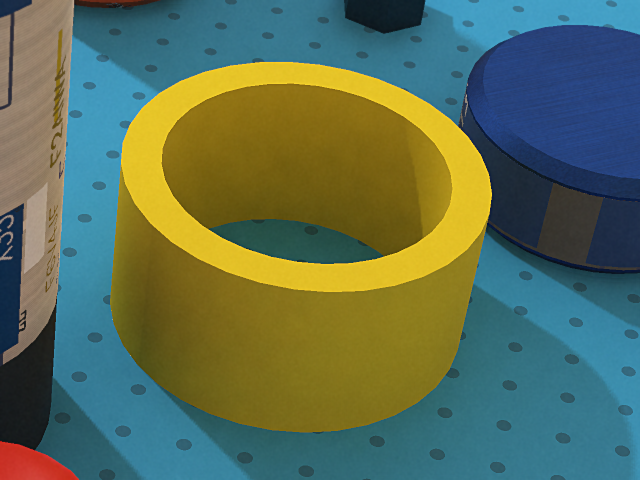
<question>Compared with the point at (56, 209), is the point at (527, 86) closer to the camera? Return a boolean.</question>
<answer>False</answer>
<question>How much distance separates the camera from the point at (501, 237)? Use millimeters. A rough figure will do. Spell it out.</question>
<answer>Five hundred seventy-six millimetres.</answer>
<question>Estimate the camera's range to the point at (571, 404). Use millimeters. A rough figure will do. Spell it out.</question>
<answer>Five hundred twenty-four millimetres.</answer>
